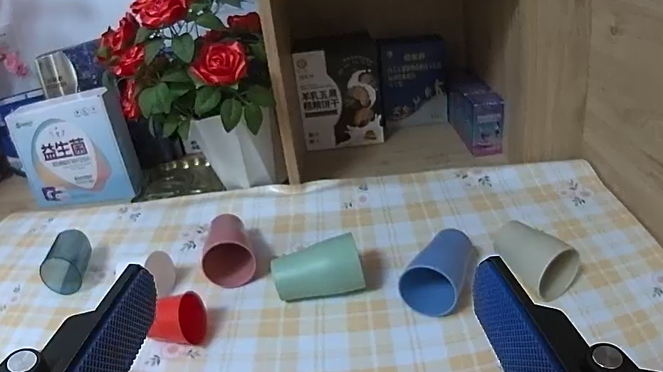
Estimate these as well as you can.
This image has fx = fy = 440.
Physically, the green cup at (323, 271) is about 10.3 cm in length.
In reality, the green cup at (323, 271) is 6.3 cm wide.
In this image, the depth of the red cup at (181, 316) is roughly 45.3 cm.
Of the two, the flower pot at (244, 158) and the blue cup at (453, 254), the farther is the flower pot.
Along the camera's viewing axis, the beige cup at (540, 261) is 43.3 cm out.
